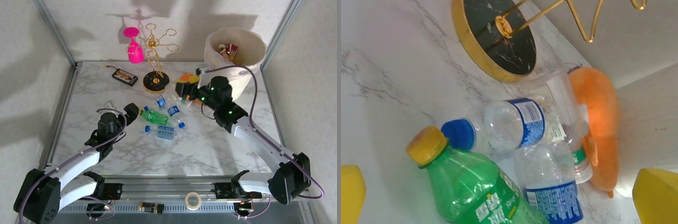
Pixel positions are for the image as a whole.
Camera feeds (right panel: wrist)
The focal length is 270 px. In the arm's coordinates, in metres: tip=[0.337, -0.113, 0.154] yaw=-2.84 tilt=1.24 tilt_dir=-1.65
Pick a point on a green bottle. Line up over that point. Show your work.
Green bottle: at (486, 205)
Going straight down, the gripper lands at: (343, 216)
Gap right in the picture ≈ 0.081 m
Gap up in the picture ≈ 0.012 m
Picture right, in the arm's axes = (cos(yaw), sin(yaw)) = (cos(-2.84), sin(-2.84)) = (-0.955, -0.297)
Picture up, in the arm's axes = (-sin(yaw), cos(yaw)) = (0.297, -0.955)
Move = gap right * picture right + gap up * picture up = 0.081 * (-0.955, -0.297) + 0.012 * (0.297, -0.955) = (-0.074, -0.036) m
New position = tip + move = (0.337, -0.113) + (-0.074, -0.036) = (0.263, -0.149) m
Length of the move = sqrt((-0.074)^2 + (-0.036)^2) = 0.082 m
Lined up to begin with (within 0.02 m)? 0.082 >= 0.02, so no
